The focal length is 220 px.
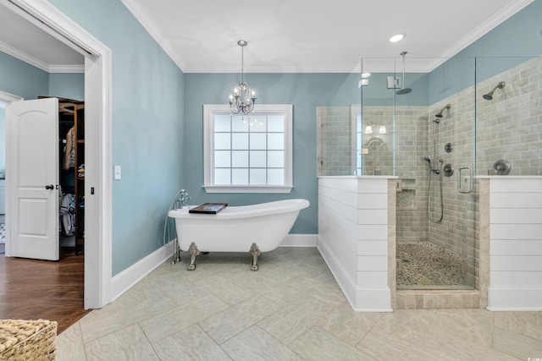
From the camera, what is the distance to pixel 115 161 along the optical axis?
1.84 meters

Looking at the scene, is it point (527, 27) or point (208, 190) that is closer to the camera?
point (527, 27)

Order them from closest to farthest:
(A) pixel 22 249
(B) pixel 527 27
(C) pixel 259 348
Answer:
(C) pixel 259 348 → (B) pixel 527 27 → (A) pixel 22 249

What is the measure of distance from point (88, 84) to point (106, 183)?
78cm

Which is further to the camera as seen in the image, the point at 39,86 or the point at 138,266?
the point at 39,86

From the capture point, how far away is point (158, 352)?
1.26m

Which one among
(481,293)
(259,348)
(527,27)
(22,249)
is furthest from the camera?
(22,249)

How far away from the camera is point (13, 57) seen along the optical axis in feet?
8.81

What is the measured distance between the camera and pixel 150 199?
237cm

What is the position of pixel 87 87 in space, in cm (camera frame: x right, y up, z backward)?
(-141, 72, -168)

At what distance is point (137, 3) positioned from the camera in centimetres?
200

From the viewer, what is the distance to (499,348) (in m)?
1.28

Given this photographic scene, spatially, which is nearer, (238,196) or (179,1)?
(179,1)

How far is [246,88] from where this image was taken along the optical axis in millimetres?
2598

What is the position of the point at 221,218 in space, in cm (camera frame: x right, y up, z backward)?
(-52, -40, -230)

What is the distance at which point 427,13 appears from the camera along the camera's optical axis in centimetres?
215

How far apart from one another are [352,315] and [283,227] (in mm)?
1060

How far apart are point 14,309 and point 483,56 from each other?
4.94 m

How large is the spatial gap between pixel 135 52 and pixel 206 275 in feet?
7.46

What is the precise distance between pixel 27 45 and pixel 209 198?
2778mm

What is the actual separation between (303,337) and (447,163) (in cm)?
204

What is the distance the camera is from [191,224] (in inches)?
92.4

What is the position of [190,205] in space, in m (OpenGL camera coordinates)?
(-1.11, -0.35, -2.99)
